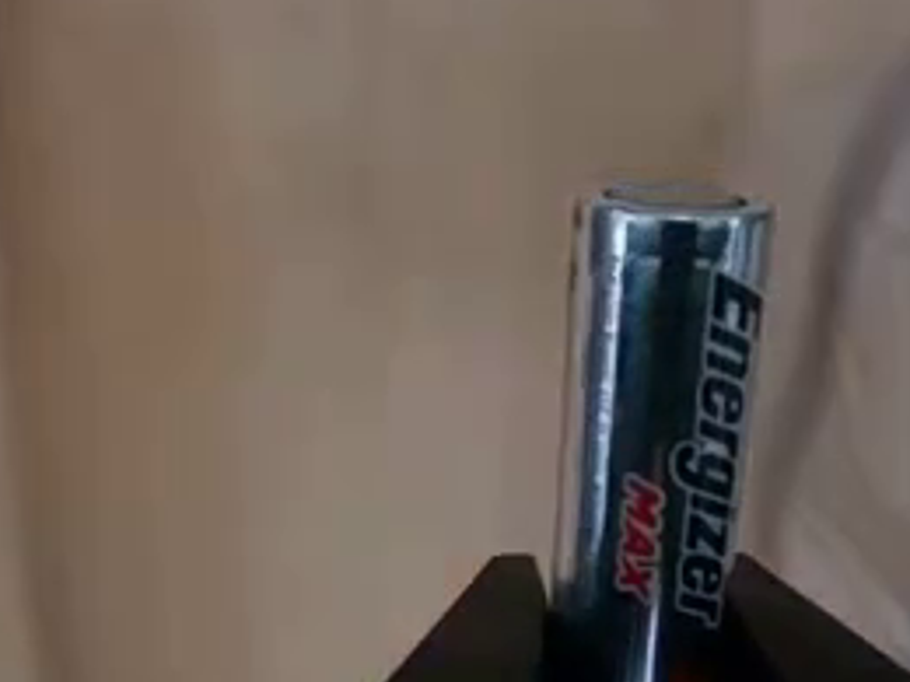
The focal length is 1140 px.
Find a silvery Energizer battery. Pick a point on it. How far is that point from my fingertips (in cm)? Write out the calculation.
Where the fingertips would meet: pixel (613, 610), depth ~ 11.0 cm
Silvery Energizer battery: pixel (666, 267), depth ~ 7.8 cm
Forward = object depth - fingertip depth = 7.8 - 11.0 = -3.2 cm
Right of the fingertips ~ 0.1 cm
Down from the fingertips ~ -2.9 cm
Total distance = sqrt(forward**2 + right**2 + down**2) = sqrt((-3.2)**2 + 0.1**2 + (-2.9)**2) = 4.3 cm
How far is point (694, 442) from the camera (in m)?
0.082
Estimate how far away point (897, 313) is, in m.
0.225
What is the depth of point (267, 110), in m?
0.207
